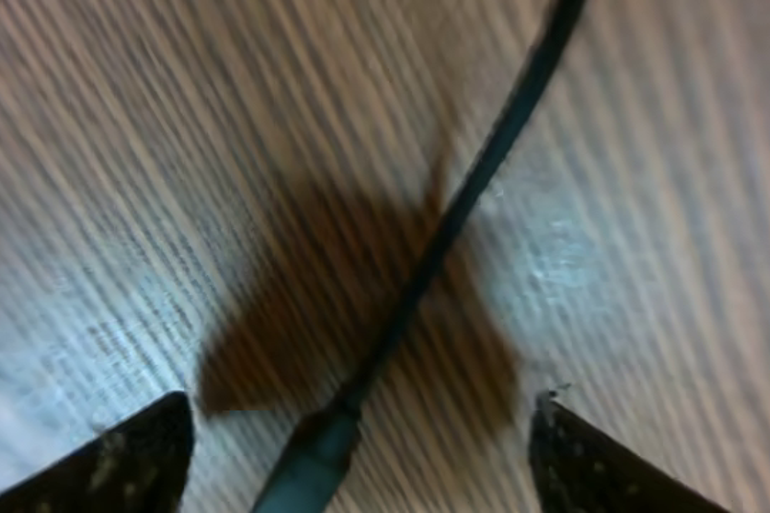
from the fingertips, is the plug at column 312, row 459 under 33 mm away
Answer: Yes.
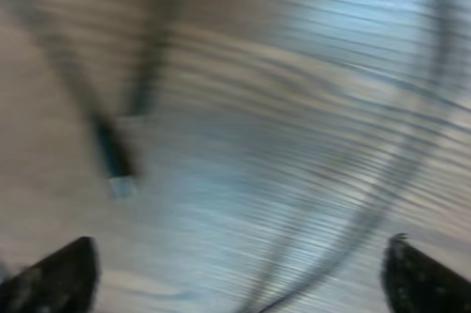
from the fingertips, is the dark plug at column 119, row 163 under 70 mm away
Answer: No.
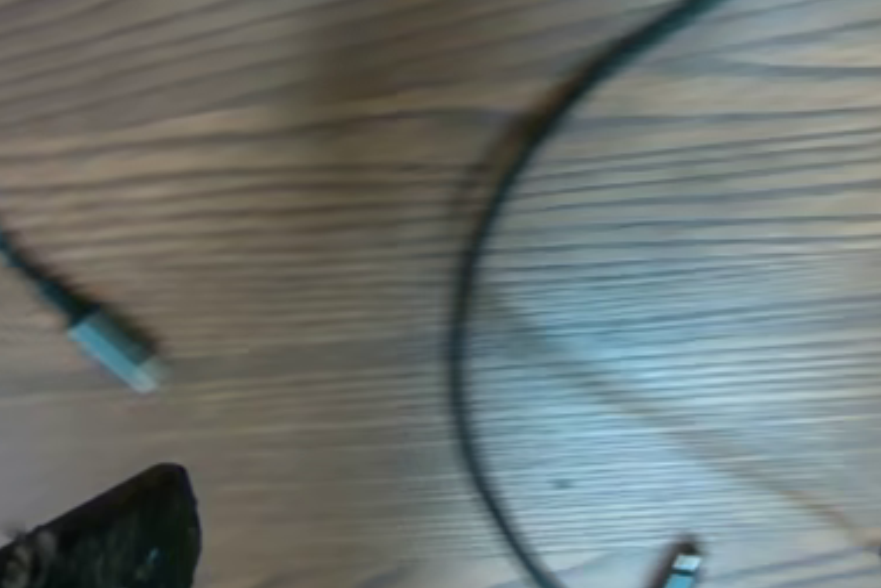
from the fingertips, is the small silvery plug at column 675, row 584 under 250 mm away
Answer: Yes.
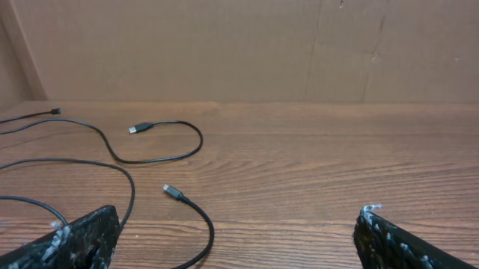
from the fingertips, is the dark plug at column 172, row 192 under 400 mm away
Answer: Yes.
